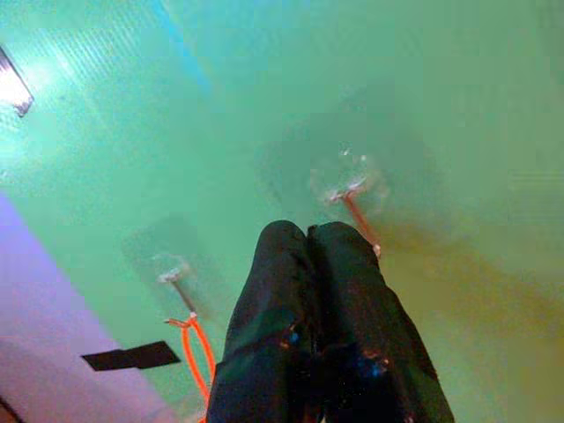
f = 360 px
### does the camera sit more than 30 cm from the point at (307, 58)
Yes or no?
No

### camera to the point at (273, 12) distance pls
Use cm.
10.7 cm

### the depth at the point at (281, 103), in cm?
11.7 cm

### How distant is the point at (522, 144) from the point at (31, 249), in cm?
27.5 cm

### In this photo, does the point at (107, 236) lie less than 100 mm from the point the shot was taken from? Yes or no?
No

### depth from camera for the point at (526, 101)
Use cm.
8.9 cm

